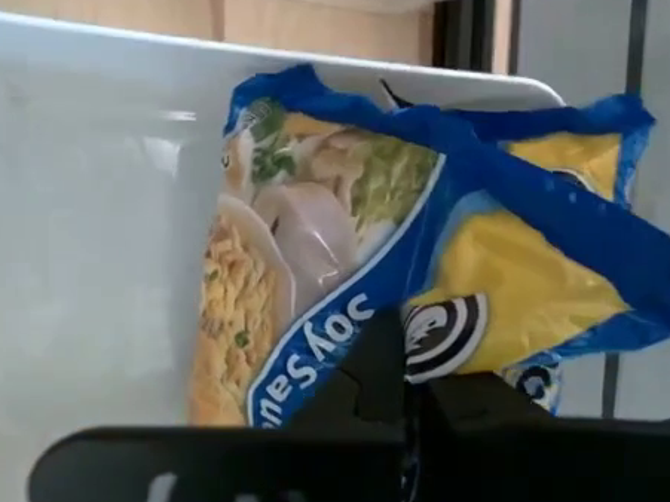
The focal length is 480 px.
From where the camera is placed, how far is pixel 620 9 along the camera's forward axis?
137.3 cm

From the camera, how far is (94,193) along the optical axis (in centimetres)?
17.0

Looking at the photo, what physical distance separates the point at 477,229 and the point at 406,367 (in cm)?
3.1

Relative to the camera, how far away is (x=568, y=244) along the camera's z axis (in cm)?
8.9

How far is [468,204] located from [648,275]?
35 millimetres

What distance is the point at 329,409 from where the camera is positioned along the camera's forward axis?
0.062 meters

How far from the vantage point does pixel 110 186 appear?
0.172 m

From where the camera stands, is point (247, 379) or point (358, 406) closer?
point (358, 406)

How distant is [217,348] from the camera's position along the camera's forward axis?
4.95 inches

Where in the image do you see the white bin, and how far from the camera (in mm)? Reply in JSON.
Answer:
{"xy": [40, 201], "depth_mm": 164}

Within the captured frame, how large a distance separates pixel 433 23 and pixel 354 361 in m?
0.191

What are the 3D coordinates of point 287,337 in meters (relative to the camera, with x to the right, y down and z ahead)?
(-0.011, 0.020, 0.111)

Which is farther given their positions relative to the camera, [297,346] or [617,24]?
[617,24]

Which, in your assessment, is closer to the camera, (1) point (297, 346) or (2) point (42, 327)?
(1) point (297, 346)

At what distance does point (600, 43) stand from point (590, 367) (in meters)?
0.989

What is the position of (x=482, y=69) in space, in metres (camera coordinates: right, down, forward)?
(0.066, -0.081, 0.212)

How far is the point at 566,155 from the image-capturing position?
0.463 feet

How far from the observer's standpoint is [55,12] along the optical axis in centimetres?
16.0
